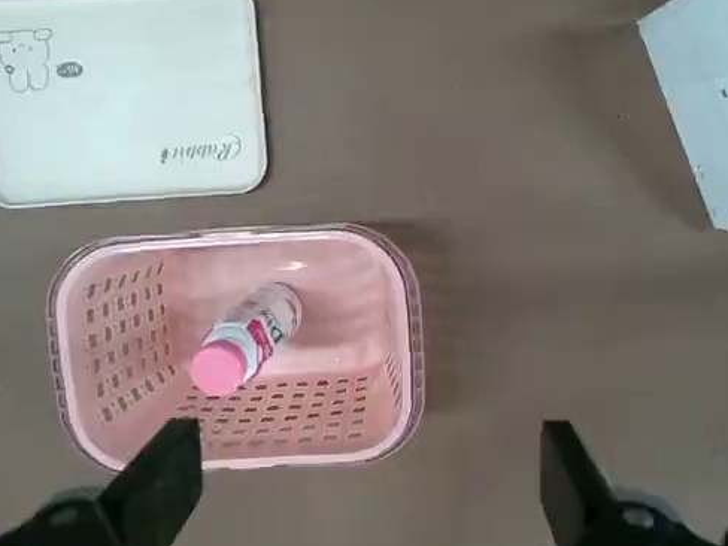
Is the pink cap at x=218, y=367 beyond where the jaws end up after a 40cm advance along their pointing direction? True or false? false
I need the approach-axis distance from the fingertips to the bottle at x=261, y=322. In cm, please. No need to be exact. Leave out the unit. 33
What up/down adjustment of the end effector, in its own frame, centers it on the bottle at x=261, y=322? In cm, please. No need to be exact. down: 6
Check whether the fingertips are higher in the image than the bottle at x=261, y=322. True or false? false
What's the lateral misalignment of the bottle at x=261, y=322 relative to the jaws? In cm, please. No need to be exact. left: 12
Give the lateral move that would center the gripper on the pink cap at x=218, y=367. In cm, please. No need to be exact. left: 14
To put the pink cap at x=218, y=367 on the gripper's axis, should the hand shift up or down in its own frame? down
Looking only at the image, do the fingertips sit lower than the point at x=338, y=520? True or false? false
